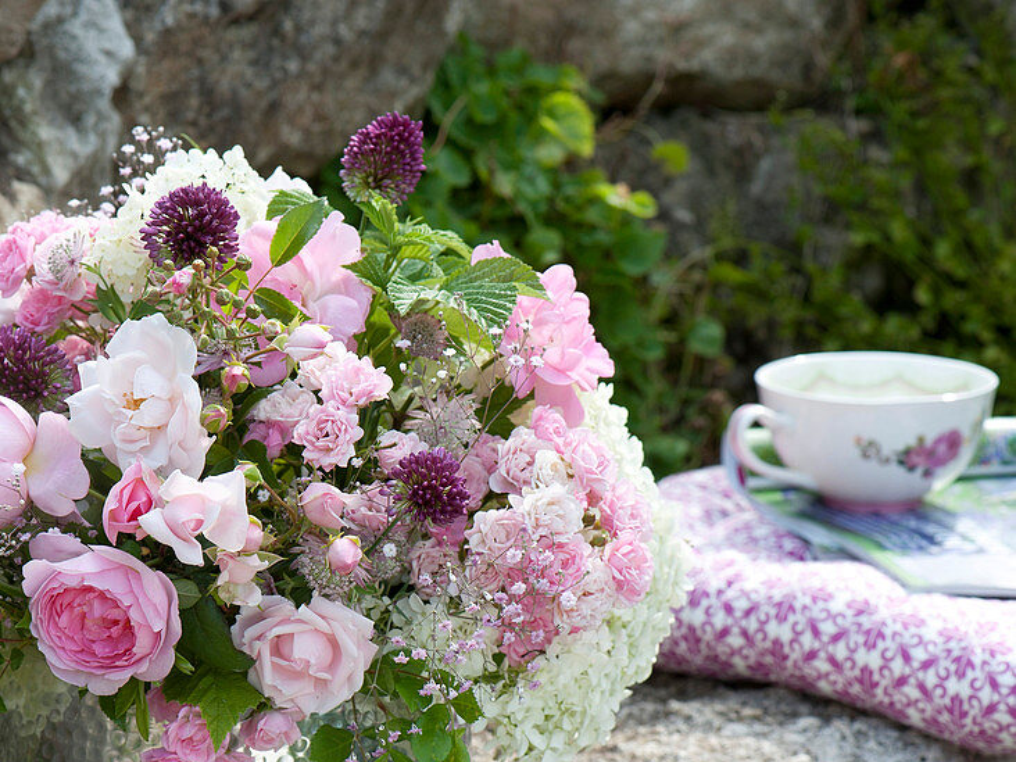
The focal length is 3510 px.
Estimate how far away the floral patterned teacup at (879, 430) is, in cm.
164.3
